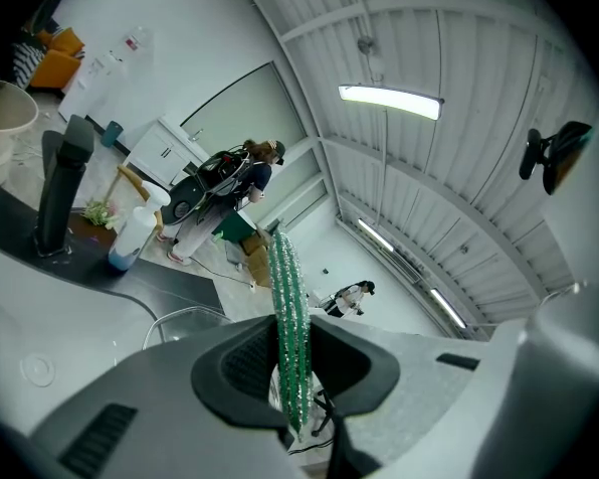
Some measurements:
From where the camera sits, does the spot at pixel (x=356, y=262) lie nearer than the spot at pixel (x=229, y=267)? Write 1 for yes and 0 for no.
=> 0
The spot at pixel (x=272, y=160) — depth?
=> 1.18 meters
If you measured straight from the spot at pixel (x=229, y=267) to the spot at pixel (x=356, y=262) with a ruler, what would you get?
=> 3.75 meters
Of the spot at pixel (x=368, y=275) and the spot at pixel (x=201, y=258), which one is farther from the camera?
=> the spot at pixel (x=368, y=275)
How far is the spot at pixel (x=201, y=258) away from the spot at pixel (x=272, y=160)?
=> 1.38 meters
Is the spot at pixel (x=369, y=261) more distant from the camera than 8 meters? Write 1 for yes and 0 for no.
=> 0
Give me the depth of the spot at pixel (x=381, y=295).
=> 3.94 meters
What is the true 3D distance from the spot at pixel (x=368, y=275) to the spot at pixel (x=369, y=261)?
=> 0.43 meters
